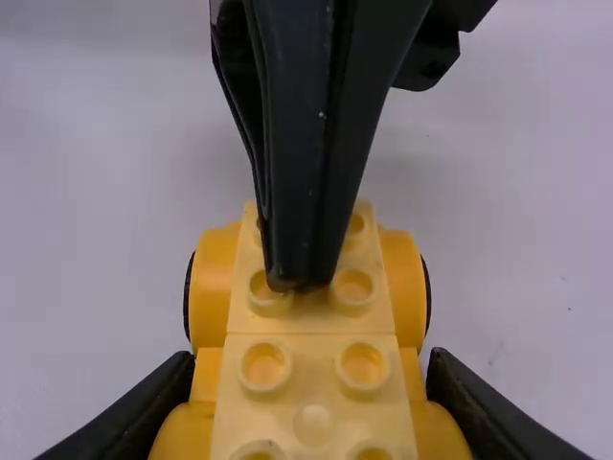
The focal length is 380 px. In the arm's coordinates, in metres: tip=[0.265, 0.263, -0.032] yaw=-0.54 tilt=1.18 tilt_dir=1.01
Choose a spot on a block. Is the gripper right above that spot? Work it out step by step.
Block: pixel (313, 397)
Going straight down, the gripper lands at: (310, 372)
Gap right in the picture: about -0.001 m
Gap up in the picture: about -0.014 m
Picture right, in the arm's axes = (cos(yaw), sin(yaw)) = (cos(-0.54), sin(-0.54)) = (0.858, -0.514)
Picture up, in the arm's axes = (-sin(yaw), cos(yaw)) = (0.514, 0.858)
Move = gap right * picture right + gap up * picture up = -0.001 * (0.858, -0.514) + (-0.014) * (0.514, 0.858) = (-0.008, -0.011) m
Target = tip + move = (0.265, 0.263) + (-0.008, -0.011) = (0.257, 0.252) m
Distance to move = sqrt((-0.008)^2 + (-0.011)^2) = 0.014 m
Lined up (within 0.02 m)? 0.014 < 0.02, so yes
